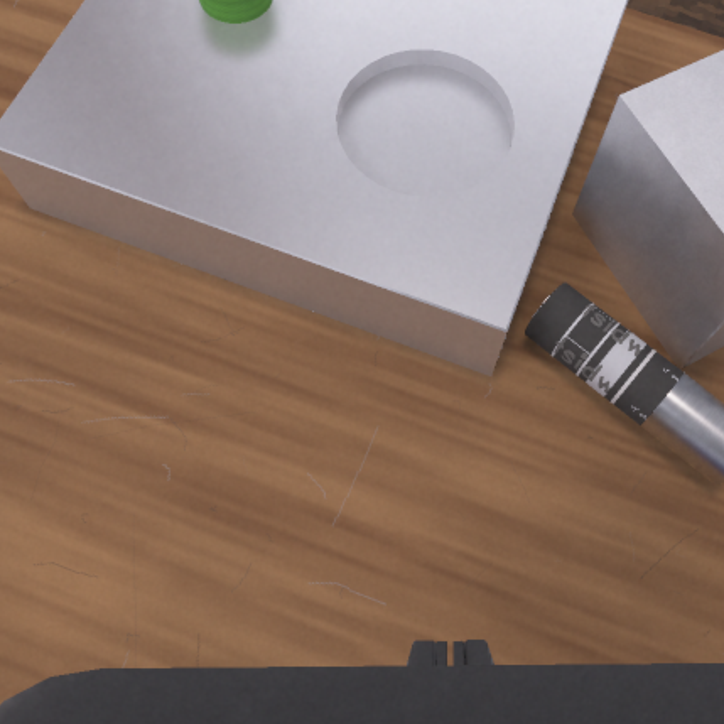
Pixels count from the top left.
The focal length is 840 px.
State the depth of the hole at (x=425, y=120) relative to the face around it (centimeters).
~0.6 cm
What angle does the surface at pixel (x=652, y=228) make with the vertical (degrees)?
~0°
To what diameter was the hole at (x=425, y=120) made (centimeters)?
~4.8 cm
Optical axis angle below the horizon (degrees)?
~69°
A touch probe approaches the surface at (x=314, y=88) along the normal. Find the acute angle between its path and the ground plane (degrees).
~90°
